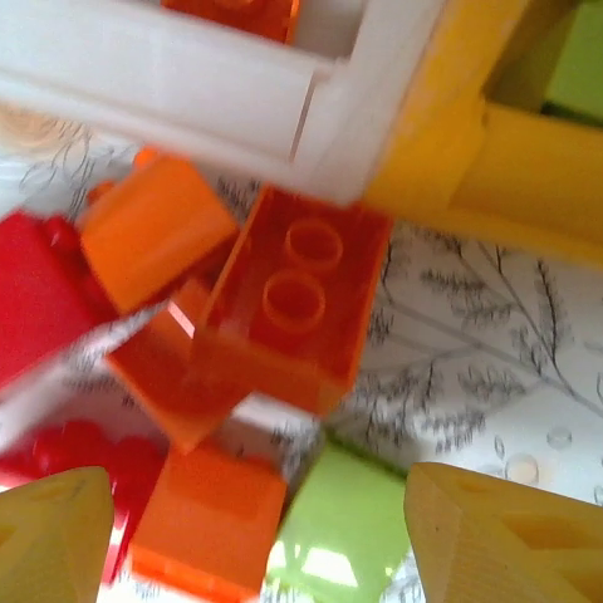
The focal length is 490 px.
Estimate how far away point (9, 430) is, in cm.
14.2
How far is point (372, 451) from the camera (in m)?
0.136
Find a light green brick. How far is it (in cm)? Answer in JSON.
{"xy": [344, 520], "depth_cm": 12.2}
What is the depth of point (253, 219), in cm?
10.6
